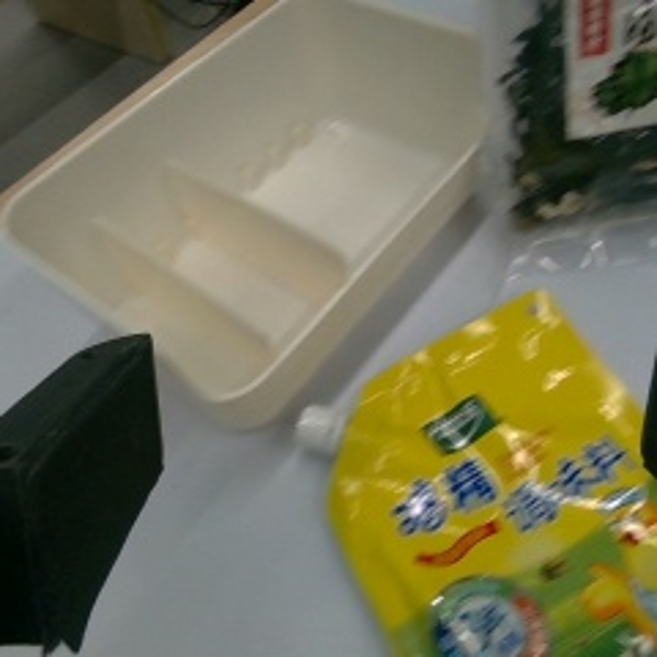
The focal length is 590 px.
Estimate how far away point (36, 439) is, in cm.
6.5
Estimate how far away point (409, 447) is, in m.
0.27
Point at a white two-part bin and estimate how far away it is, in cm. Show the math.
Location: (228, 223)
Edge pixels: (172, 79), (396, 276)
Size in pixels = √((396 - 172)² + (276 - 79)²) = 298 px
True size ≈ 15.8 cm
Depth = focal length × true size / size in pixels = 590 × 15.8 / 298 = 31.3 cm
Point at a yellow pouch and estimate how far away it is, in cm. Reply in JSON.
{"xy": [524, 546], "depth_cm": 23.5}
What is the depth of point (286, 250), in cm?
30.2
